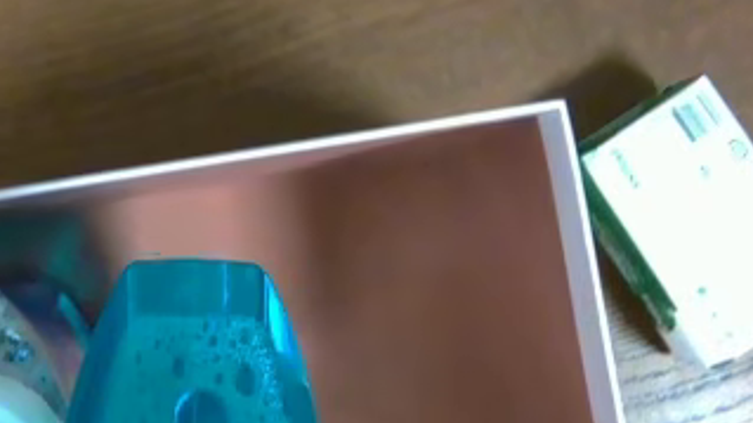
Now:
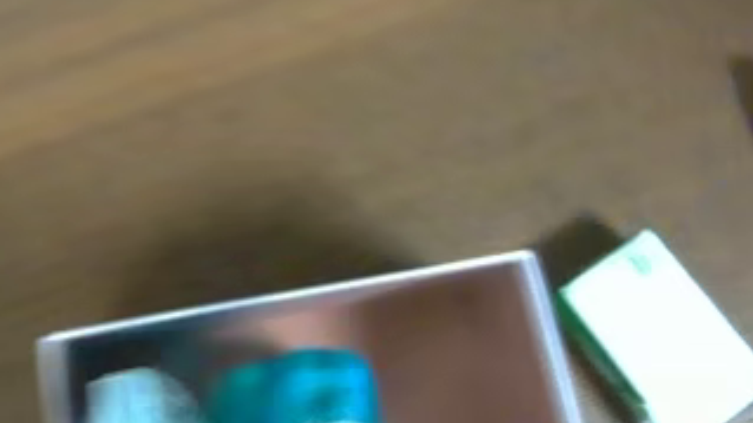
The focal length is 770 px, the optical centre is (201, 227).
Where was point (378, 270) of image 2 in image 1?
[332, 127]
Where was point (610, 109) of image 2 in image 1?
out of view
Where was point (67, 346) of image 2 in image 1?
out of view
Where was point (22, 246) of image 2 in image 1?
out of view
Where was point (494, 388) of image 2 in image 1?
[476, 286]
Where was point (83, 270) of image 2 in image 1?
out of view
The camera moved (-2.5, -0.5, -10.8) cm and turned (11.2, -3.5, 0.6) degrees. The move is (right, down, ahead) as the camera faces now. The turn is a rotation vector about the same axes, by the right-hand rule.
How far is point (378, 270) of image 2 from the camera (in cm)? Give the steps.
Match in image 1: (332, 127)
Lens distortion: small
Corrected for the turn = (332, 127) rotated by (-11.2, 3.5, -0.6) degrees = (380, 276)
Parallax in y = 276 - 270 = 6 px, too small to triangulate
Depth by eye ≈ 39.1 cm
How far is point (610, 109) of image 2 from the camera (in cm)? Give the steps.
Match in image 1: out of view, so can't triangulate
Depth by eye ≈ 40.4 cm
